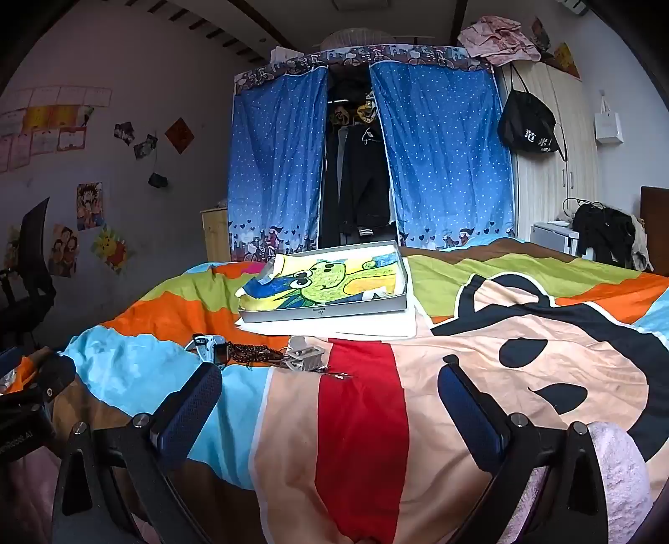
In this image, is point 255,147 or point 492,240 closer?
point 492,240

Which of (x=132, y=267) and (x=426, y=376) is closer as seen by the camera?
(x=426, y=376)

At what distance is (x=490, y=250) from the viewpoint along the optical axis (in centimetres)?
64.3

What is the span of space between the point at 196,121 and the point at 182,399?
3199 mm

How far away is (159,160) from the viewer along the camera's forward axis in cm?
183.4

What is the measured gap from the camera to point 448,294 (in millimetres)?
509

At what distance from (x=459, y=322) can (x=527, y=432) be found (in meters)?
0.450

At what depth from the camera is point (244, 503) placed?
0.585 feet

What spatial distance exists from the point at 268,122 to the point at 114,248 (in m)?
1.587

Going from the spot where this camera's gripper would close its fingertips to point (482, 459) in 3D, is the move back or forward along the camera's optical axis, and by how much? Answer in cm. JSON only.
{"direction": "back", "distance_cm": 6.9}

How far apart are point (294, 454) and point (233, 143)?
5.406ft

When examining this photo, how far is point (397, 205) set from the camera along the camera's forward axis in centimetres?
121.3

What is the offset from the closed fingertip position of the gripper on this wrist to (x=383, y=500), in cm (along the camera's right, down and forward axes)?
(4.8, 15.7, 4.6)

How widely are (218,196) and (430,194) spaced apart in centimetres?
248.3

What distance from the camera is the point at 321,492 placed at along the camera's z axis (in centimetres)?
19.6

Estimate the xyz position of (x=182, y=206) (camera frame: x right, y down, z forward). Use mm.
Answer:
(-1526, -875, 2228)

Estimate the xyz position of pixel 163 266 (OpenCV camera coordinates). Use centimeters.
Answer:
(-160.6, -23.8, 209.0)

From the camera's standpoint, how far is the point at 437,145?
1069 mm

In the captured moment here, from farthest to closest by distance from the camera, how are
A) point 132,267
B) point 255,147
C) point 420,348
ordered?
point 132,267, point 255,147, point 420,348

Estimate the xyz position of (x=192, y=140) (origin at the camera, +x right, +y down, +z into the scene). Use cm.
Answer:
(-151.6, -164.7, 216.6)

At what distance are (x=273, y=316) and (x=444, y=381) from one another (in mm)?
444

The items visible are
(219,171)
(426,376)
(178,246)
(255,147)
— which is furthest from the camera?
(219,171)

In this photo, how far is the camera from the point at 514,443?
0.051m

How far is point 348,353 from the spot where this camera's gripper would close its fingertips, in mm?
323

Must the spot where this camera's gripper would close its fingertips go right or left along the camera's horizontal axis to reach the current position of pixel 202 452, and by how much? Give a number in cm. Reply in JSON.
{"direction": "left", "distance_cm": 14.9}

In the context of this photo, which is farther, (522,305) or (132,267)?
(132,267)

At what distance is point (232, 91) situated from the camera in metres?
2.524
